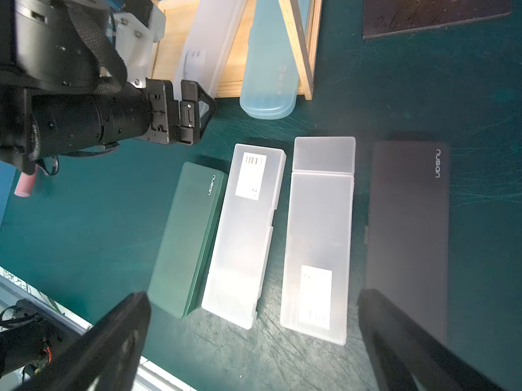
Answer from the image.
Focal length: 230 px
what's the side-to-side gap from the fingers to the dark base plate near (430, 11)

right by 22.0 cm

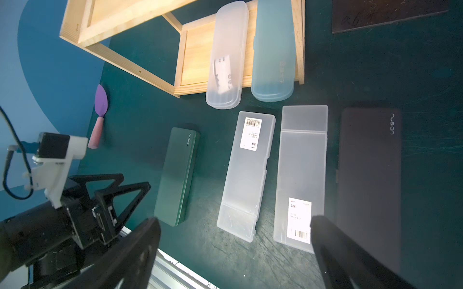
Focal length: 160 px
what's the side-to-side gap from the fingers to the dark green case near (178, 175)

left by 12.2 cm

